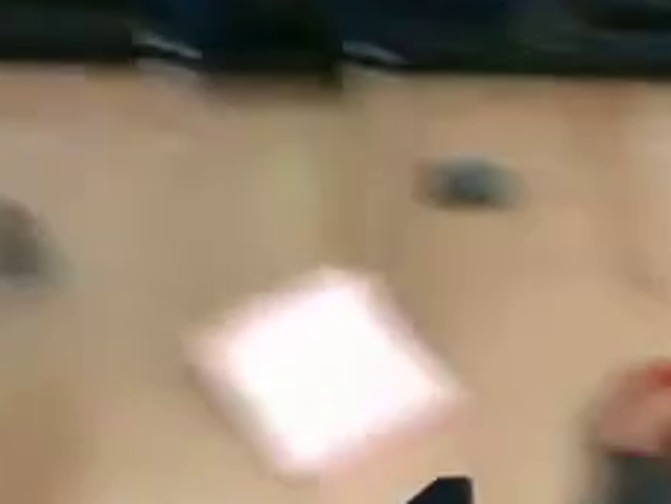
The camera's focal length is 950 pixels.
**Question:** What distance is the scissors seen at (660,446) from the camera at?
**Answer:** 36.6 centimeters

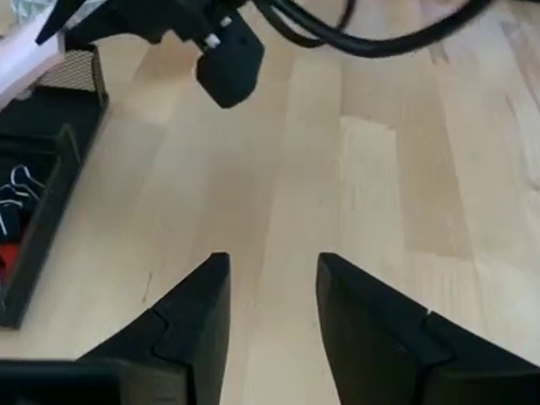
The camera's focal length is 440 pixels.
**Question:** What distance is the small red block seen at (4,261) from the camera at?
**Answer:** 23.7 centimeters

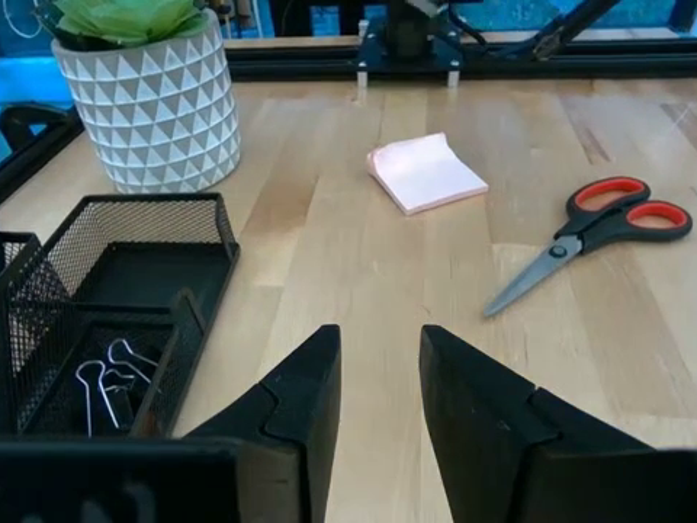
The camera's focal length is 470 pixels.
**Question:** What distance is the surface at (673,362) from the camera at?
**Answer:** 26.3 centimeters

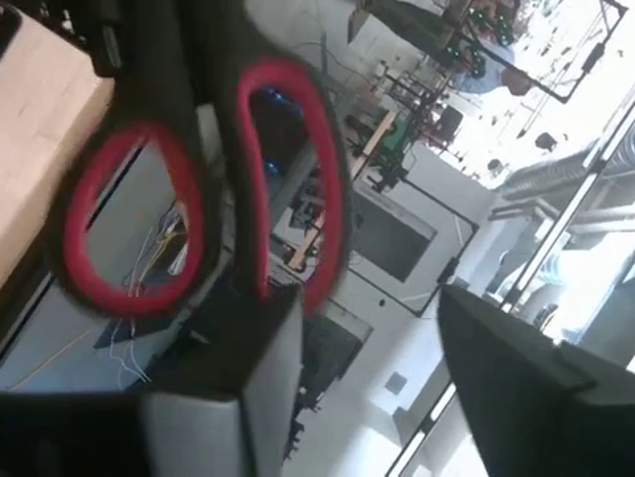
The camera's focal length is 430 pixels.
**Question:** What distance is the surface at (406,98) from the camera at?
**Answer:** 336.4 centimeters

